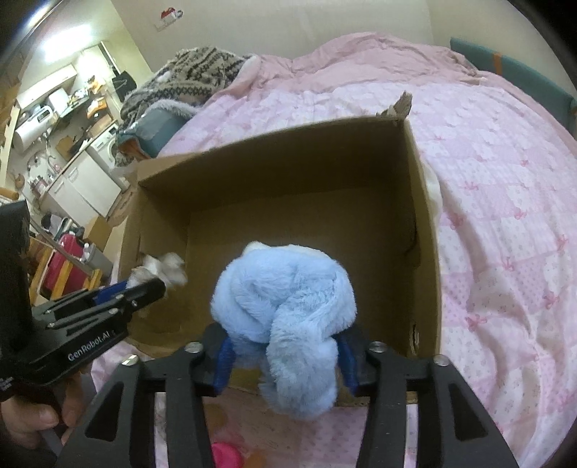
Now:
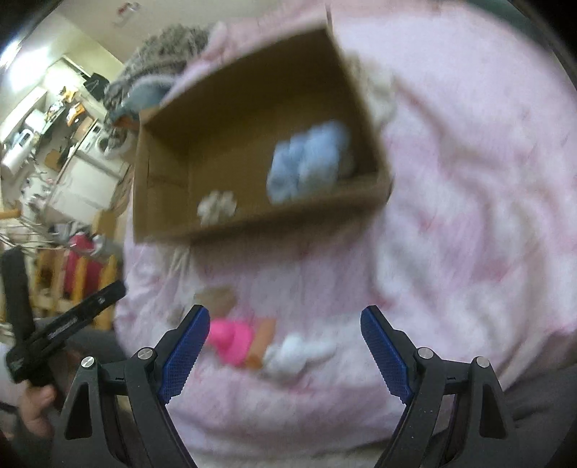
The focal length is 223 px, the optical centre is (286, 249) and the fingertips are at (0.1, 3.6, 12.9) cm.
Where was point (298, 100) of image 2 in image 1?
[331, 196]
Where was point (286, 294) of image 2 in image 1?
[279, 433]
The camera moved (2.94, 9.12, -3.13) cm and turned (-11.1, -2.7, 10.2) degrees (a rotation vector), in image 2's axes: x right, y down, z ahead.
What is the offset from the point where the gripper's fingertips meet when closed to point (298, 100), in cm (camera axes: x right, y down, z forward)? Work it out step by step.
In image 1: (331, 196)
Lens distortion: too large to triangulate
Estimated depth ≈ 24.3 cm
Right of the camera ≈ 1.6 cm
Down from the camera ≈ -19.5 cm
From the fingertips = (right, down, depth) - fingertips = (1.6, -19.5, 24.3) - (0.1, 3.6, 12.9) = (1.5, -23.1, 11.4) cm
Would closing now pinch that exact spot? no
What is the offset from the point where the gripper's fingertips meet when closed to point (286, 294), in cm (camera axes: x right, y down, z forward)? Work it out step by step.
In image 1: (279, 433)
Lens distortion: too large to triangulate
Estimated depth ≈ 21.4 cm
Right of the camera = (x - centre x) * depth / focal length = (286 - 286) * 21.4 / 223 = 0.0 cm
Down from the camera = (y - centre y) * depth / focal length = (294 - 249) * 21.4 / 223 = 4.3 cm
From the fingertips = (right, down, depth) - fingertips = (0.0, 4.3, 21.4) - (0.1, 3.6, 12.9) = (-0.1, 0.7, 8.5) cm
Would closing now pinch that exact spot? no
